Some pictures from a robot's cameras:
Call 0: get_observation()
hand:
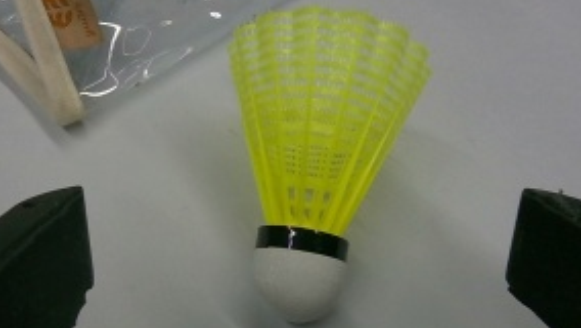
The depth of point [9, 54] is 7.0 inches.
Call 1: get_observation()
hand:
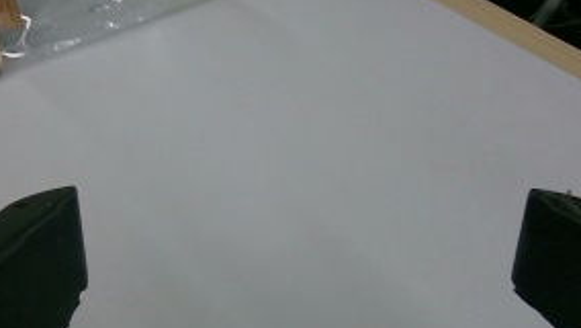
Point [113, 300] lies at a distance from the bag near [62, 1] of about 9.5 inches.
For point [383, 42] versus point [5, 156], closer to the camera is point [5, 156].
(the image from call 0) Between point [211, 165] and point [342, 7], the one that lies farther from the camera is point [342, 7].
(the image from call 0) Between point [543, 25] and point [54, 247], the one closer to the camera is point [54, 247].
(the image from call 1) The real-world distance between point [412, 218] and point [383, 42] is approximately 6.5 inches.
